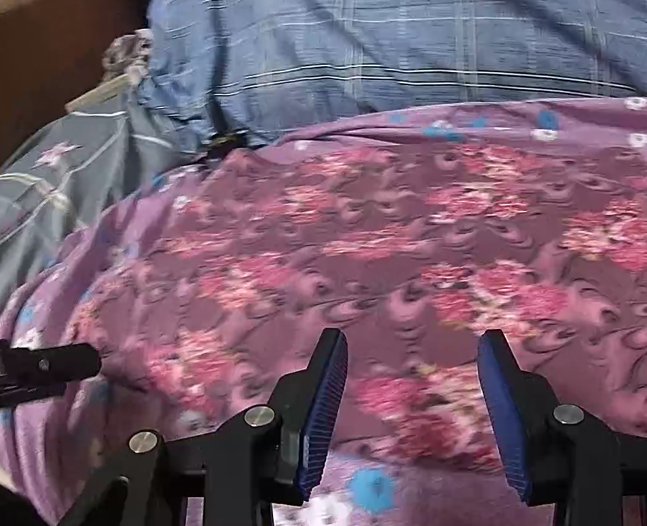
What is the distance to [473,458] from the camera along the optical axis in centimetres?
13.6

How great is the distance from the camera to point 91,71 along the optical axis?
2.226 ft

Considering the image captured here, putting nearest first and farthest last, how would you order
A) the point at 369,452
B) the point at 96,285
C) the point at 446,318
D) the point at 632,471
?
1. the point at 632,471
2. the point at 369,452
3. the point at 446,318
4. the point at 96,285

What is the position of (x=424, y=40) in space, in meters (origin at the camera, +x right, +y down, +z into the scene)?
(0.105, -0.253, 0.397)

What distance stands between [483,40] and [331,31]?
191 millimetres

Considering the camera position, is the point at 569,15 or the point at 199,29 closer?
the point at 569,15

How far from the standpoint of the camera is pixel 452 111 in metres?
0.394

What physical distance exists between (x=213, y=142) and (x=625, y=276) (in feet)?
1.796

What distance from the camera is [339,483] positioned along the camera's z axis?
0.160 m

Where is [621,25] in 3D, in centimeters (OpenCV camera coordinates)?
(29.4, -24.7, 27.4)

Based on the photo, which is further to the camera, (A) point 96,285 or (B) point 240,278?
(A) point 96,285

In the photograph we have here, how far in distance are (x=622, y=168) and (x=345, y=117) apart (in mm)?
336

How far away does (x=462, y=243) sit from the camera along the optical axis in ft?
0.730

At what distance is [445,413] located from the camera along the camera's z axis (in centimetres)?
14.8

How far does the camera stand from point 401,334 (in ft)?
0.615

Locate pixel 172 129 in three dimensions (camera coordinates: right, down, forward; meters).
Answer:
(-0.250, -0.205, 0.590)

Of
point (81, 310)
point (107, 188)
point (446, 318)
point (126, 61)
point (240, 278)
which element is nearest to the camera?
point (446, 318)

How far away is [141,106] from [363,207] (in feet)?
1.681

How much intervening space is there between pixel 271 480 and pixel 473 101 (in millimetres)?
427

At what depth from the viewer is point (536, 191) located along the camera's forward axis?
231 mm

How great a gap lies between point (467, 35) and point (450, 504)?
0.435 metres

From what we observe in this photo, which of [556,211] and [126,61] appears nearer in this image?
[556,211]

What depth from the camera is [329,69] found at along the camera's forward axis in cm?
46.3
